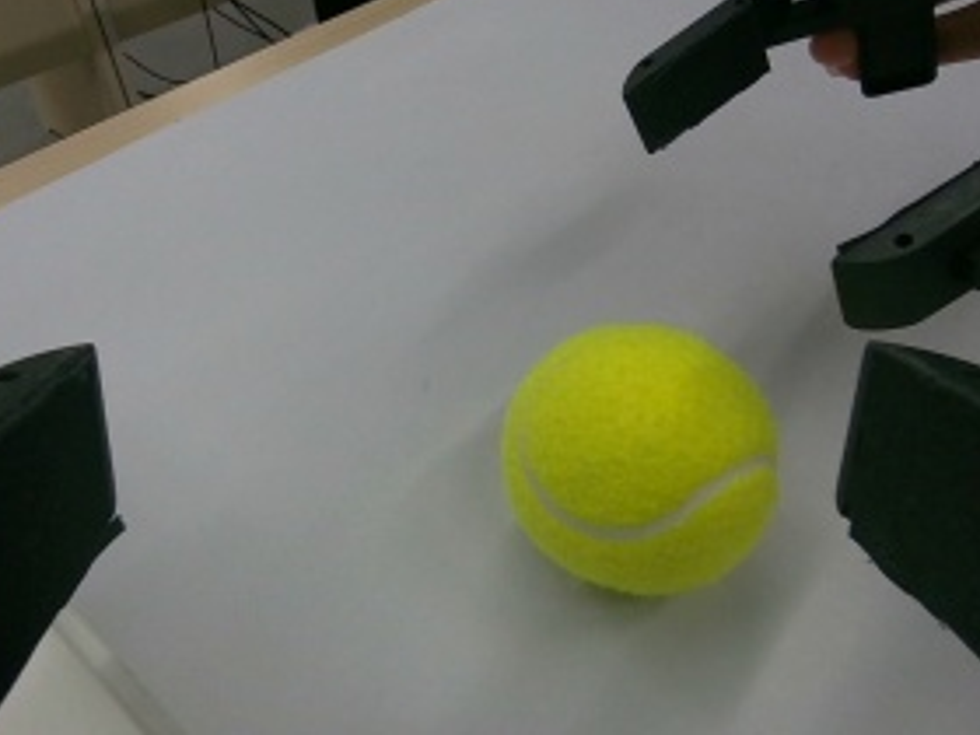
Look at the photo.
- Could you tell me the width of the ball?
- About 6.2 centimetres
